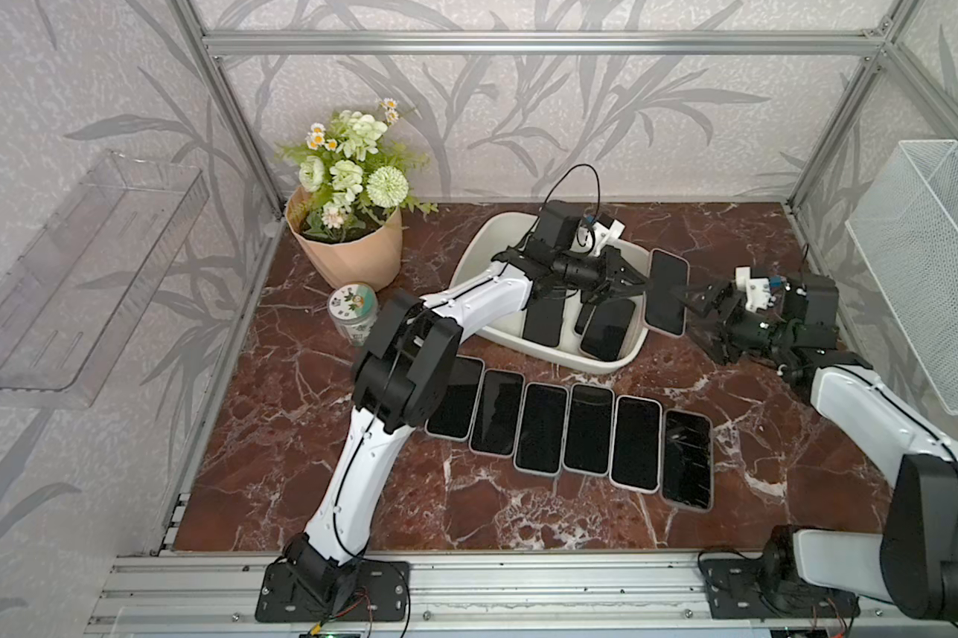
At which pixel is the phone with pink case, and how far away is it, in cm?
(497, 412), 57.2 cm
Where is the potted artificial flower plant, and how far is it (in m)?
(345, 216), 0.949 m
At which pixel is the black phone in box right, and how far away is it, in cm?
(605, 334), 116.3 cm
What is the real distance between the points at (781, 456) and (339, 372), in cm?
75.1
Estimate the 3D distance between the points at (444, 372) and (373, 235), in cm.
40.8
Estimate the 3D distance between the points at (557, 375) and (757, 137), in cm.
65.9
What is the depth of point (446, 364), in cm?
58.0
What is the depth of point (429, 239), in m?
1.166
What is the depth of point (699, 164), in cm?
120.7
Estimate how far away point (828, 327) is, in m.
0.686
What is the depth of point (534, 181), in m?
1.234
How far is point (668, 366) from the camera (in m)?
0.972
